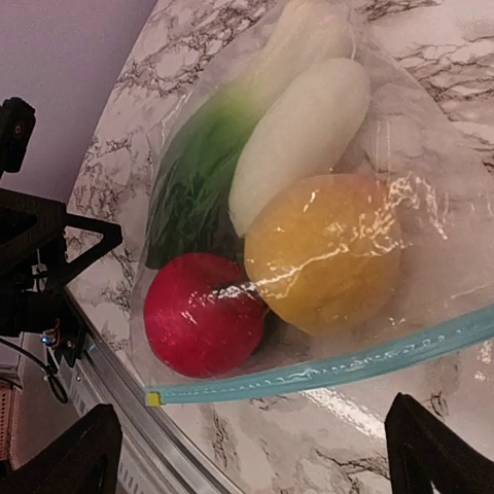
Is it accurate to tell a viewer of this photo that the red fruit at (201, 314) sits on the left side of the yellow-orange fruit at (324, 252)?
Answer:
yes
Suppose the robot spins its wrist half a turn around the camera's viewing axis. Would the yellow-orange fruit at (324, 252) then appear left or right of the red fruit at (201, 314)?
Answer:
left
